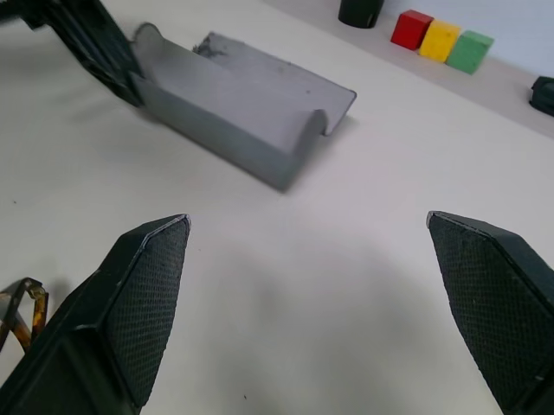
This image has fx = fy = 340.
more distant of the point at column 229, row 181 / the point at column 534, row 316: The point at column 229, row 181.
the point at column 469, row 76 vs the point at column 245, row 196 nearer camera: The point at column 245, row 196.
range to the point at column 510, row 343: 6.6 cm.
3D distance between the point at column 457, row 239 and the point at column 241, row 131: 16.5 cm.
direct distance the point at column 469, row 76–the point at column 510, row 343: 51.0 cm.
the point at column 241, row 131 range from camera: 22.5 cm.
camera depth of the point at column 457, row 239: 8.6 cm.
